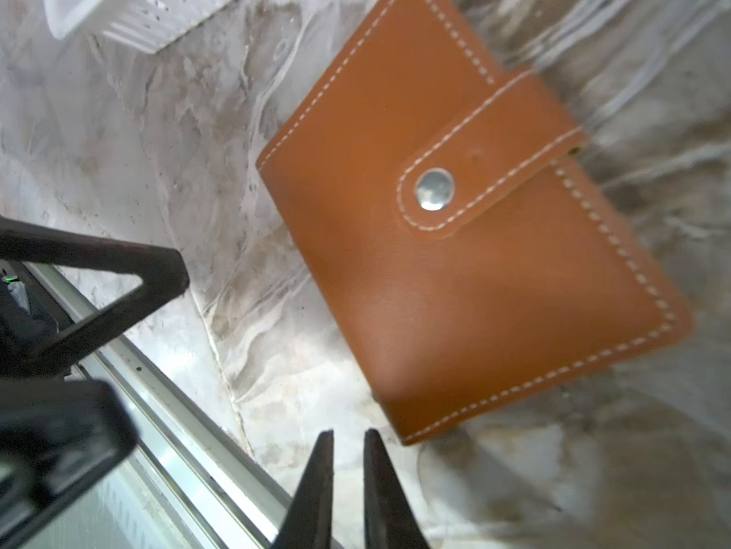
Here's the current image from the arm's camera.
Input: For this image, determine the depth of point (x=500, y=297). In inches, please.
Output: 3.1
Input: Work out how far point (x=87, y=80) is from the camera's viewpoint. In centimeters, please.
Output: 20.8
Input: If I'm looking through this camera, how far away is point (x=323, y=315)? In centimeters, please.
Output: 12.5
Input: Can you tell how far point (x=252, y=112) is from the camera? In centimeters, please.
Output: 13.5
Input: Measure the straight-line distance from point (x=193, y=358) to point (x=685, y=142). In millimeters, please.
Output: 210
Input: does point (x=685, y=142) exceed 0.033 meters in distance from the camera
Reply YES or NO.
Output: YES
